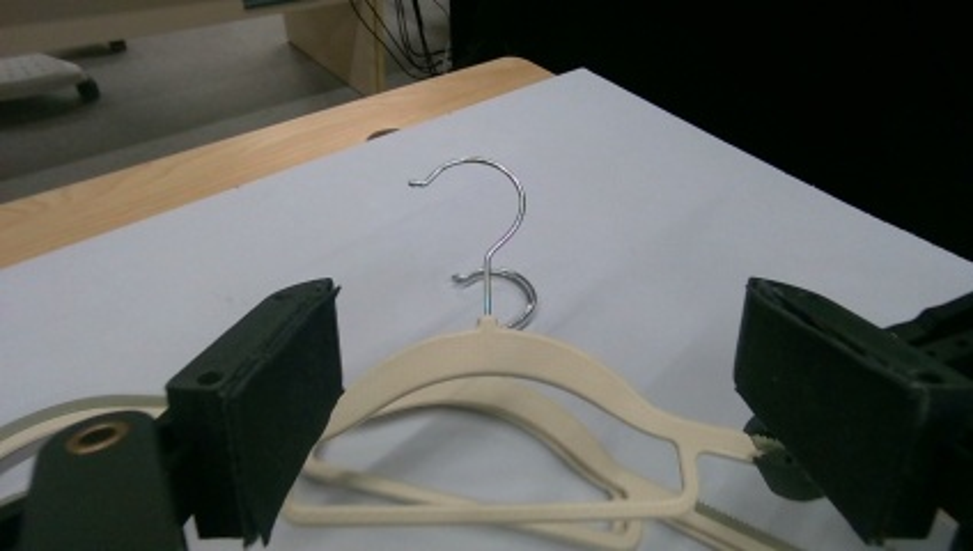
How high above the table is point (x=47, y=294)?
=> 0 millimeters
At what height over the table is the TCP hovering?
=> 145 millimeters
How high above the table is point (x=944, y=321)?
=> 104 millimeters
